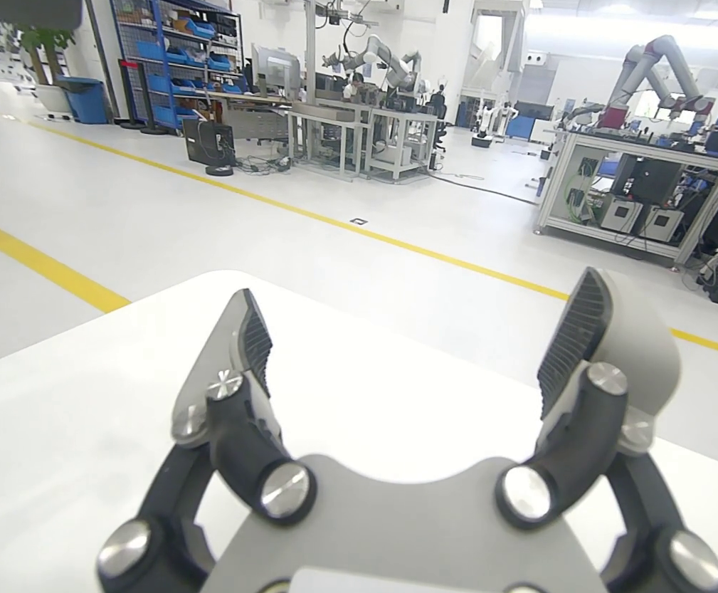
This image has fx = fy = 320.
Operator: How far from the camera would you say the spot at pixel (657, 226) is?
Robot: That's 2.28 m.
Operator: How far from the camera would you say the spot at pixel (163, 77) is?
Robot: That's 4.17 m.
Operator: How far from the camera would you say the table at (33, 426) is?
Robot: That's 0.36 m.
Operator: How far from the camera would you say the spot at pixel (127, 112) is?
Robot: That's 4.47 m.
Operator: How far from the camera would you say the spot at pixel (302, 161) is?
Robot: That's 4.16 m.
